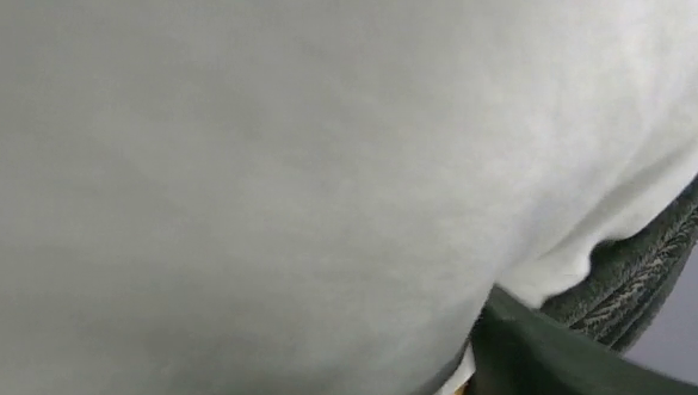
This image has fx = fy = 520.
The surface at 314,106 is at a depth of four inches.
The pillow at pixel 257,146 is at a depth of three inches.
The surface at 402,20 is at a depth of four inches.
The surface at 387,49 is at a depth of four inches.
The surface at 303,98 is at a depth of three inches.
